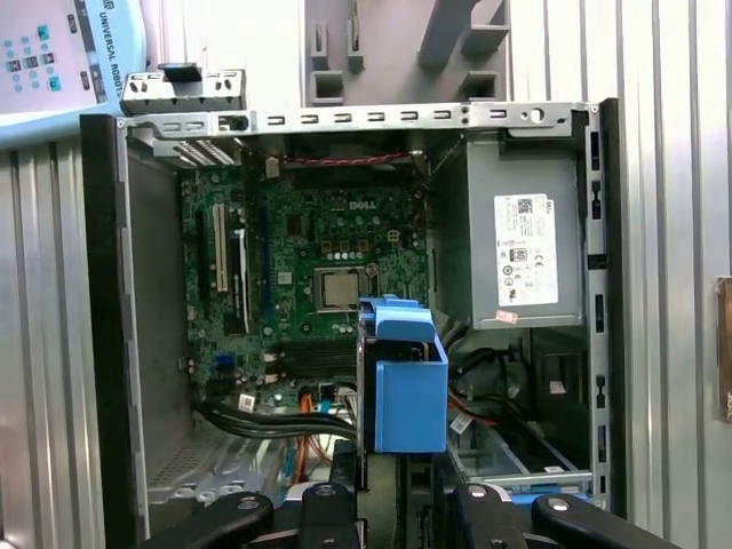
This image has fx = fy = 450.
### Can you estimate how far the grey power-supply box at [520, 245] is from the blue carrier at [406, 395]?
23 centimeters

### Checking: how far is the grey power-supply box at [520, 245] from my camera right now?
32 centimeters

### From where this photo was taken, how far away is the motherboard at [326, 269]?
45 centimeters

### camera to the spot at pixel [383, 212] distance pls
45 centimeters

### Distance between the spot at pixel [607, 81] and the motherboard at [326, 269] please
36 centimeters

### Need the closer of the spot at pixel [228, 492] and the blue carrier at [406, 395] to the camera.
The blue carrier at [406, 395]

